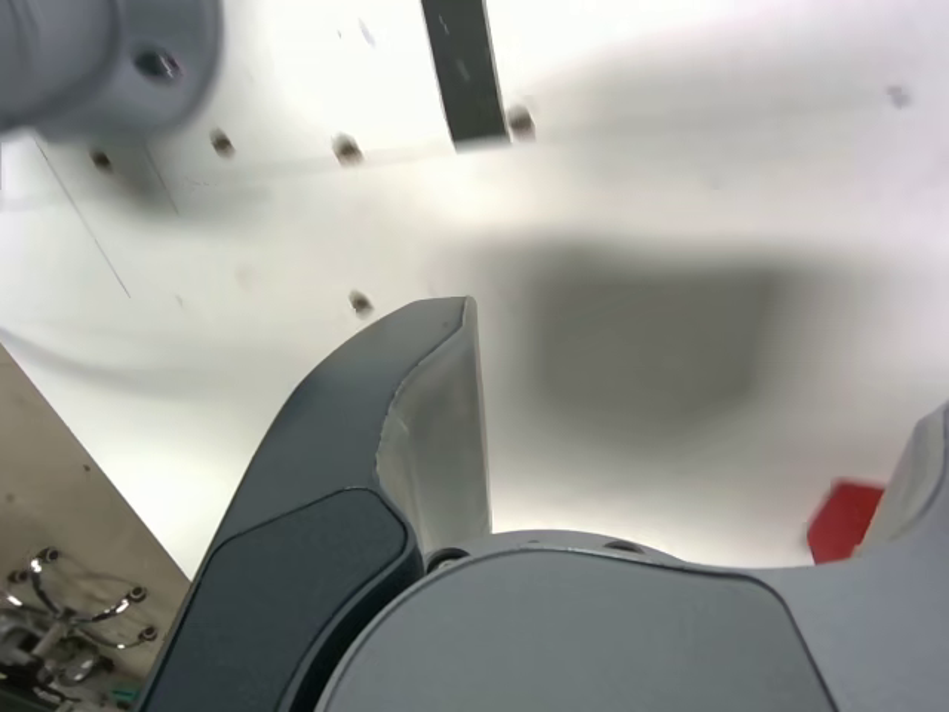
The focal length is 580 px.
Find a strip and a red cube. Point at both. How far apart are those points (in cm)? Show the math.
Strip: at (463, 67), depth ~ 18.6 cm
Red cube: at (844, 519), depth ~ 25.7 cm
Difference in the image plane ~ 23.8 cm
Depth difference = 25.7 - 18.6 = 7.1 cm
Straight-line distance = sqrt(difference in the image plane**2 + depth difference**2) = sqrt(23.8**2 + 7.1**2) = 24.8 cm
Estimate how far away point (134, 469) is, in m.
0.368
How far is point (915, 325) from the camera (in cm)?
20.8
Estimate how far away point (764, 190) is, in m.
0.190
